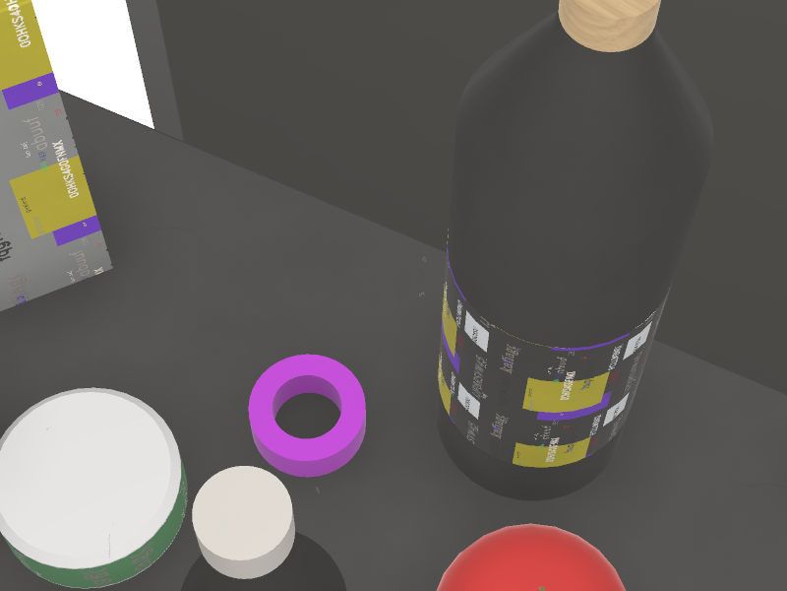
<question>Is the spot at pixel (x=142, y=472) farther from the camera than the spot at pixel (x=716, y=214)? True or false?</question>
<answer>false</answer>
<question>Which is closest to the camera between the spot at pixel (x=757, y=321) and the can located at (x=90, y=488)?</question>
<answer>the can located at (x=90, y=488)</answer>
<question>For this image, determine the depth of the spot at pixel (x=563, y=199). [millimetres]</question>
<answer>507 mm</answer>
<question>am i right that the spot at pixel (x=427, y=189) is further from camera than the spot at pixel (x=583, y=469)
True or false?</question>
<answer>true</answer>
<question>how far between the spot at pixel (x=583, y=469) and the can located at (x=90, y=488)
[millimetres]</question>
<answer>217 mm</answer>
<question>Need depth of the spot at pixel (x=92, y=211) from the camera. [millimetres]</question>
<answer>726 mm</answer>
<question>Distance between the spot at pixel (x=563, y=199) and the spot at pixel (x=142, y=472) please
[millimetres]</question>
<answer>266 mm</answer>
